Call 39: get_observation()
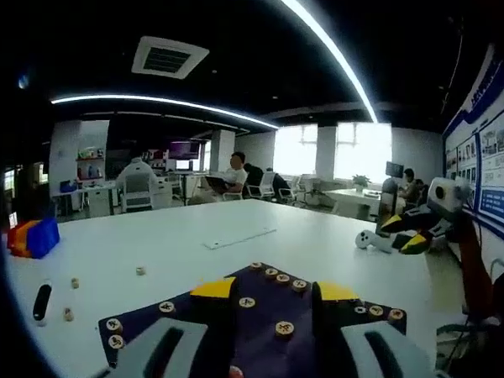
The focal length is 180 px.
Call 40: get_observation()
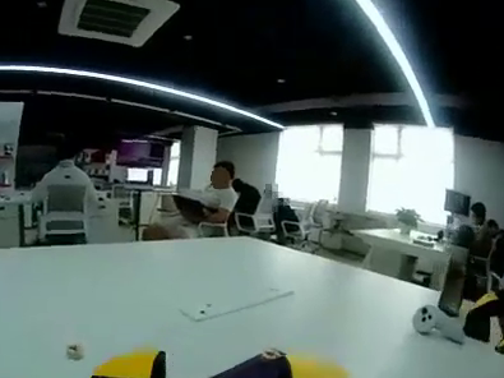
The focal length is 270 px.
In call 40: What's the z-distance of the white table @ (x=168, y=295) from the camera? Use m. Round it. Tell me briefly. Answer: Roughly 0.5 meters from the viewpoint.
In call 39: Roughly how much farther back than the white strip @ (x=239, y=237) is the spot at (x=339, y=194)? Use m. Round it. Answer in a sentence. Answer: It's 1.7 meters deeper.
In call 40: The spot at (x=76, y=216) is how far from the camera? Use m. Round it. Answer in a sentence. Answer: The camera is 2.2 meters from the spot at (x=76, y=216).
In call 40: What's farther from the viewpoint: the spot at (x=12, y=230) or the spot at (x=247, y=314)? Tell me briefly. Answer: the spot at (x=12, y=230)
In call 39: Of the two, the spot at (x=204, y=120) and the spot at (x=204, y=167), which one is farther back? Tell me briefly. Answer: Probably the spot at (x=204, y=167).
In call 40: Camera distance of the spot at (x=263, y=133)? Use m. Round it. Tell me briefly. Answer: About 6.5 meters from the camera.
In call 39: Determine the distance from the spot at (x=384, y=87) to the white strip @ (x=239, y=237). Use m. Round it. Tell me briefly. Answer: About 3.6 meters apart.
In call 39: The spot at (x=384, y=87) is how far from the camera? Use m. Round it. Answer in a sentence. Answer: I'd estimate 2.2 meters.
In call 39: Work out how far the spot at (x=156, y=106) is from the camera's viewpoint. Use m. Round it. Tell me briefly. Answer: 3.9 meters from the camera.
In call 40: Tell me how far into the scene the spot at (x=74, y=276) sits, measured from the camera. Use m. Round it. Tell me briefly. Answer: Roughly 0.5 meters.
